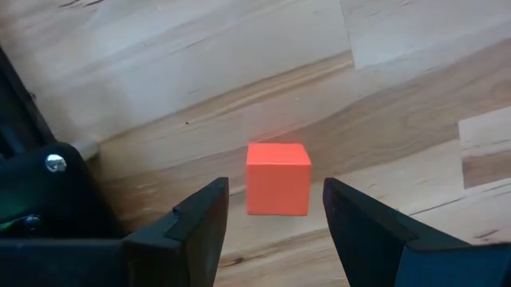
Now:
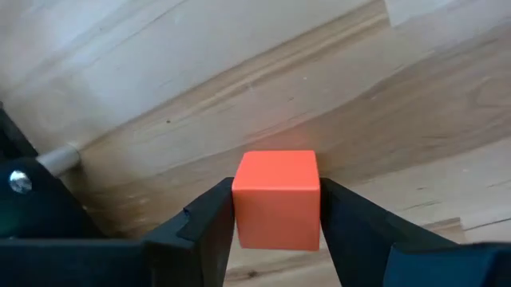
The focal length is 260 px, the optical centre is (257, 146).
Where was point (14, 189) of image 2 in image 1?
[50, 169]
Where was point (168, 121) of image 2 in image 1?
[186, 123]
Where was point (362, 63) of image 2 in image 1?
[335, 91]
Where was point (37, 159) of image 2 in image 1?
[68, 145]
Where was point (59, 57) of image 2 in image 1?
[101, 64]
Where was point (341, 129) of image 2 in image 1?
[319, 137]
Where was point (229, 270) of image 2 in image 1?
[220, 261]
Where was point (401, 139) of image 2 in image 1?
[359, 147]
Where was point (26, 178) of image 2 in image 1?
[62, 161]
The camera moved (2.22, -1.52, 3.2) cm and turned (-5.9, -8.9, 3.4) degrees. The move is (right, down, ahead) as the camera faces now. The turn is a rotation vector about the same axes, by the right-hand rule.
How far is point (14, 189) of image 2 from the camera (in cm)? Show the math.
In image 1: (50, 169)
Lens distortion: small
Without the rotation = (50, 169) rotated by (5.9, 8.9, -3.4) degrees = (111, 151)
Parallax in x = 111 − 14 = 97 px
Pixels from centre = 111 − 257 = -146 px
Depth = (focal length × move right − pixels from centre × move ahead) ÷ parallax = (260 × 2.22 − (-146) × 3.2) ÷ 97 = (577.2 − (-467.2)) ÷ 97 = 1044.4 ÷ 97 = 10.8 cm
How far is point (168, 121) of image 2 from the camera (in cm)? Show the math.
In image 1: (186, 123)
Lens distortion: small
Without the rotation = (186, 123) rotated by (5.9, 8.9, -3.4) degrees = (225, 100)
Parallax in x = 225 − 168 = 57 px
Pixels from centre = 225 − 257 = -32 px
Depth = (focal length × move right − pixels from centre × move ahead) ÷ parallax = (260 × 2.22 − (-32) × 3.2) ÷ 57 = (577.2 − (-102.4)) ÷ 57 = 679.6 ÷ 57 = 11.9 cm
